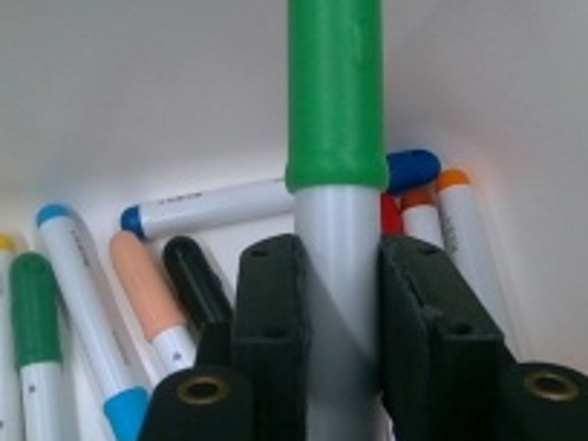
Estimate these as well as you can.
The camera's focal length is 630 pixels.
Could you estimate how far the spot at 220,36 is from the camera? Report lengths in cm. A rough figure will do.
21 cm

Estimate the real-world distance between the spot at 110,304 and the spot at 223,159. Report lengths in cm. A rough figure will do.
7 cm

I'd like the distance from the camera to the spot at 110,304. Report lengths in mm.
248 mm

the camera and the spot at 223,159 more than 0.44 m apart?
no

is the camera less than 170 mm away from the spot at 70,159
no

